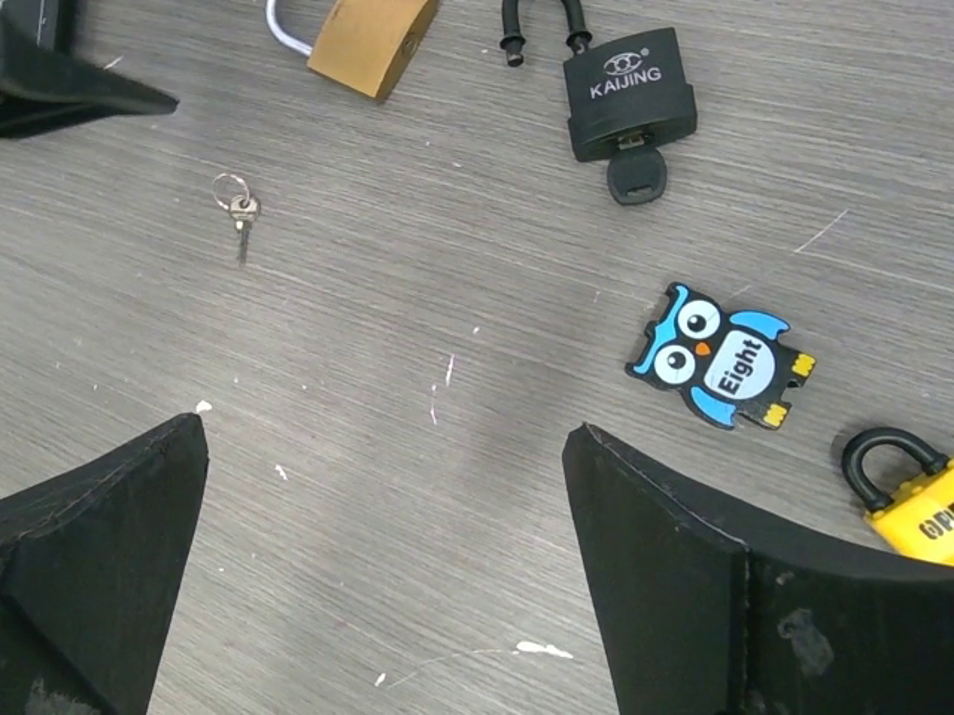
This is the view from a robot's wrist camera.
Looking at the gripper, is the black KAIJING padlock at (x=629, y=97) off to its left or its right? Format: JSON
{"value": "right"}
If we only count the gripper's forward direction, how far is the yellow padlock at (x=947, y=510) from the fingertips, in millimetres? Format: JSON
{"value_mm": 34}
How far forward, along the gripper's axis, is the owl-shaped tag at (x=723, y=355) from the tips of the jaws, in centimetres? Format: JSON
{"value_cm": 10.4}
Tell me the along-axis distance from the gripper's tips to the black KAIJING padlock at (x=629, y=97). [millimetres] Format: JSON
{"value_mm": 203}
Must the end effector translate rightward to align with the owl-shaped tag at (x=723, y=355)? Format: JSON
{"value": true}
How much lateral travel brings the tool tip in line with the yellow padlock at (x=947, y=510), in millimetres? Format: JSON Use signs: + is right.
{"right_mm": 223}
